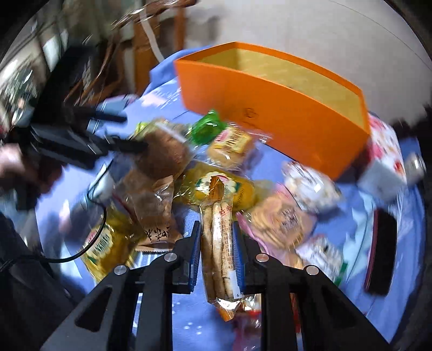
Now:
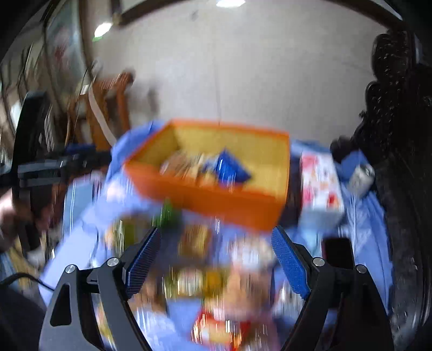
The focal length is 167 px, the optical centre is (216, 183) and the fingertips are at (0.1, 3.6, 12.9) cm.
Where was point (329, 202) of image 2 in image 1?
[396, 167]
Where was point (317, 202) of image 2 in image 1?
[385, 162]
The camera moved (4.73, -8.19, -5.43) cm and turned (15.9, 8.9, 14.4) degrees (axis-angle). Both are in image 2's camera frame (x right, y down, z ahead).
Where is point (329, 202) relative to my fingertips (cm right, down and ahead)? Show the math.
In image 1: (396, 167)
Lens distortion: too large to triangulate
Estimated depth ≈ 25.5 cm
Right of the camera ≈ 20.8 cm
Down from the camera ≈ 3.6 cm
Offset = (right, down, depth) - fingertips = (20.8, 3.6, 25.5) - (0.1, 3.6, 12.9) = (20.7, 0.0, 12.6) cm
Would closing now pinch that exact spot? no
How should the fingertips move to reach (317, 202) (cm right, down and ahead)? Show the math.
In image 1: (385, 162)
Lens distortion: too large to triangulate
Estimated depth ≈ 26.2 cm
Right of the camera ≈ 18.4 cm
Down from the camera ≈ 3.5 cm
Offset = (right, down, depth) - fingertips = (18.4, 3.5, 26.2) - (0.1, 3.6, 12.9) = (18.3, -0.1, 13.3) cm
Would closing now pinch that exact spot? no
